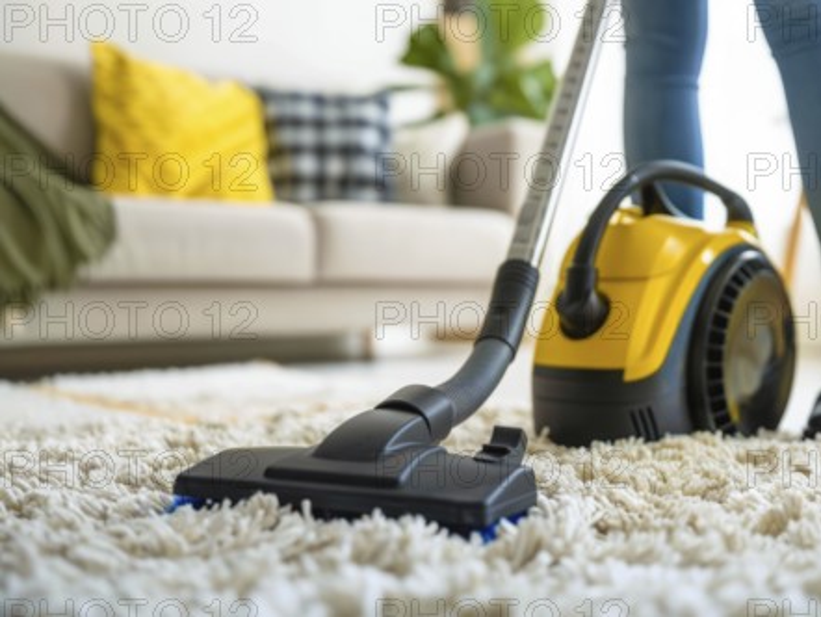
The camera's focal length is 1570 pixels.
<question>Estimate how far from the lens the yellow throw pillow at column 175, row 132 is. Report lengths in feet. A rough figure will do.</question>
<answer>Approx. 13 feet.</answer>
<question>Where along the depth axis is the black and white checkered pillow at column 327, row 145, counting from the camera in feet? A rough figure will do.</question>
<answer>Approx. 14 feet.</answer>
